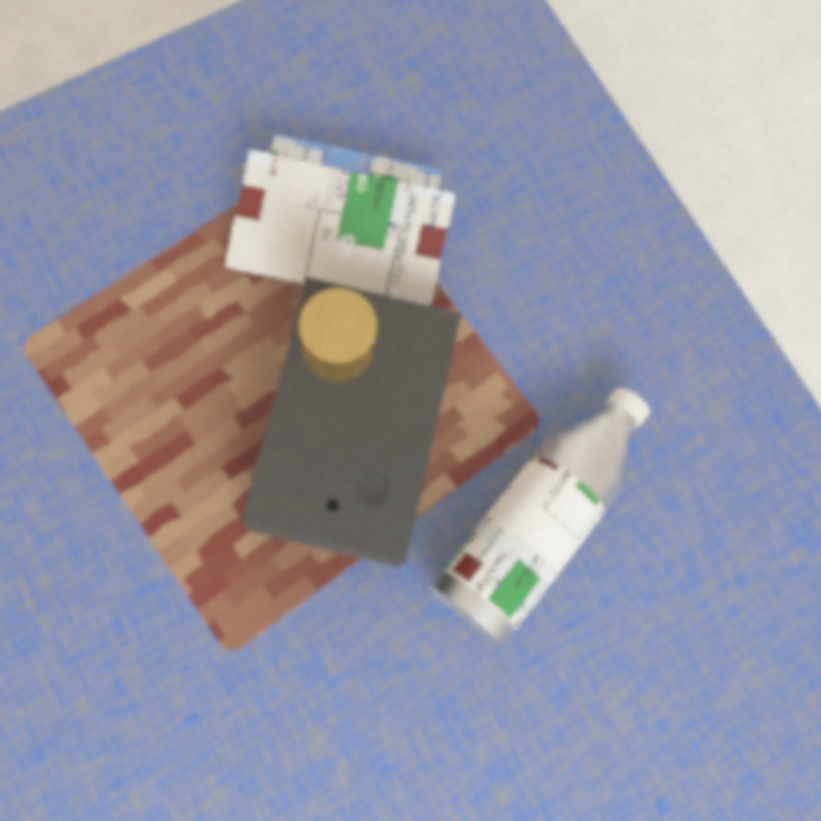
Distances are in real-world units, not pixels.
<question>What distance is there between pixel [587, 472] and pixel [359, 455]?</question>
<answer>approx. 16 centimeters</answer>
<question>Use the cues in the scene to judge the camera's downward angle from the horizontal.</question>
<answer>approx. 78°</answer>
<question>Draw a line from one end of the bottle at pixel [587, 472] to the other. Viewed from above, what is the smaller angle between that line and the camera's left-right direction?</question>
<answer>approx. 51°</answer>
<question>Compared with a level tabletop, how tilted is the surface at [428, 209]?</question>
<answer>approx. 20°</answer>
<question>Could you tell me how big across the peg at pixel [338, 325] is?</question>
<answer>approx. 5 centimeters</answer>
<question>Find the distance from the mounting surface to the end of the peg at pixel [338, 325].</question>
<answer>approx. 5 centimeters</answer>
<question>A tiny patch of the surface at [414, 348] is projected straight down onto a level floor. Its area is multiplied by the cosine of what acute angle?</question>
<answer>approx. 0°</answer>
